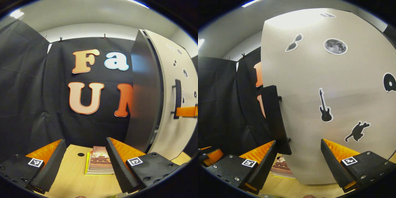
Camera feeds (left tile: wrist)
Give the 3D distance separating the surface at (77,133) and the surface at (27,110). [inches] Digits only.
20.2

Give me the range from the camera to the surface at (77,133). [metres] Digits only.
0.754

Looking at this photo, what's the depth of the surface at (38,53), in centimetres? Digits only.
57.6

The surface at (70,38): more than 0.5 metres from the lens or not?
yes

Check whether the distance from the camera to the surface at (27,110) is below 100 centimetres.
yes

